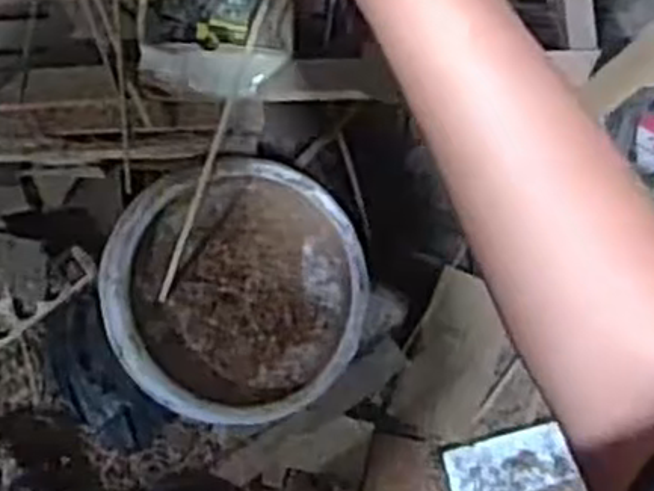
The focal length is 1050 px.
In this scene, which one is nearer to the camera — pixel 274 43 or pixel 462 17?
pixel 462 17

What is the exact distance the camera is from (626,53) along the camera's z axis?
1.069 metres

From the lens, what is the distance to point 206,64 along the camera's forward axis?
3.626ft

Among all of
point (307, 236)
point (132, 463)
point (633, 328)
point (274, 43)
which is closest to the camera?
point (633, 328)

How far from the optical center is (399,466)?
1539 mm

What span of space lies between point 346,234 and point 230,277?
0.148 metres

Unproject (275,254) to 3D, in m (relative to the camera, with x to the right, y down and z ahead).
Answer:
(-0.060, 0.011, 1.226)

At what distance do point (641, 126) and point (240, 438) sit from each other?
2.352ft

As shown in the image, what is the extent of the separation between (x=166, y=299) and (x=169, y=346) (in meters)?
0.053

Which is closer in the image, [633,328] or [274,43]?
[633,328]

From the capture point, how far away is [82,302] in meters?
1.485

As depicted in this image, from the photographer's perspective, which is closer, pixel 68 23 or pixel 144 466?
pixel 68 23

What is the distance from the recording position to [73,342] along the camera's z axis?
1477 millimetres

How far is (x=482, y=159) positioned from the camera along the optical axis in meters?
0.451

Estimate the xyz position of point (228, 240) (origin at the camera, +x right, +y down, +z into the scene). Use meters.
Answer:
(-0.113, -0.005, 1.208)

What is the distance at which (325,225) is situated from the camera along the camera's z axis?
4.069 feet

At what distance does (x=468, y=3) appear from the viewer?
1.472 feet

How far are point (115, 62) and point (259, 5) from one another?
0.539 ft

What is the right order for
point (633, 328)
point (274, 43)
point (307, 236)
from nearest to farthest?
point (633, 328), point (274, 43), point (307, 236)

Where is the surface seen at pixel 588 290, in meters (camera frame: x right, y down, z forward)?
(0.107, 0.019, 0.437)

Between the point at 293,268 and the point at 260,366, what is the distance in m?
0.121

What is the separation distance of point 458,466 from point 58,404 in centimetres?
58.6

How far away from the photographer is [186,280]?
3.911 feet
